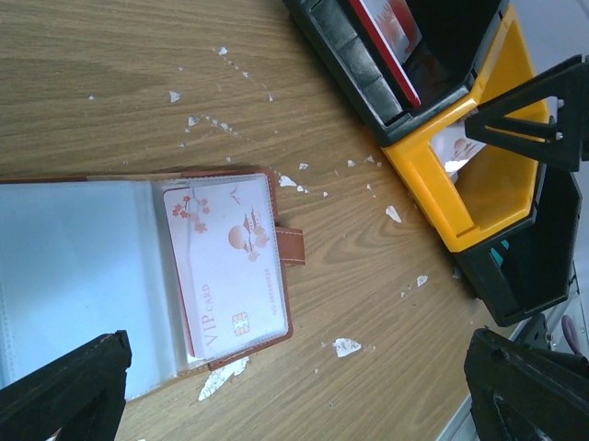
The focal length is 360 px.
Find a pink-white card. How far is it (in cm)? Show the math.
Position in the image: (229, 266)
Endpoints: (214, 176), (242, 351)
Span in pixels = √((242 − 214)² + (351 − 176)²) = 177 px
Real span ≈ 9.5 cm
Distance from the camera = focal length × real span / span in pixels = 360 × 9.5 / 177 = 19.3 cm
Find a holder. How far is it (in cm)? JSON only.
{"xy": [83, 266], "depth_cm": 14.7}
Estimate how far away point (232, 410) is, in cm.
19.8
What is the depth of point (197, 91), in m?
0.199
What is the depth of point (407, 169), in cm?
27.0
